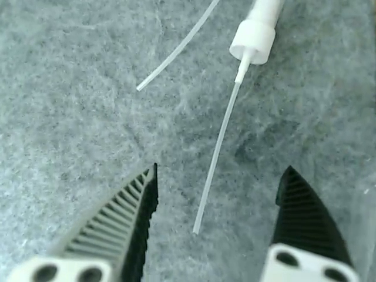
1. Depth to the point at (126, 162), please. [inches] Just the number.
6.3
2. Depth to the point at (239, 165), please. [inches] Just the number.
6.1
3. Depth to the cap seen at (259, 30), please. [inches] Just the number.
5.5
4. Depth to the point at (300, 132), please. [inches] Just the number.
6.0
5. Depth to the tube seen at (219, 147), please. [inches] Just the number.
6.1
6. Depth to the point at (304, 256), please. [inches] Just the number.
2.9
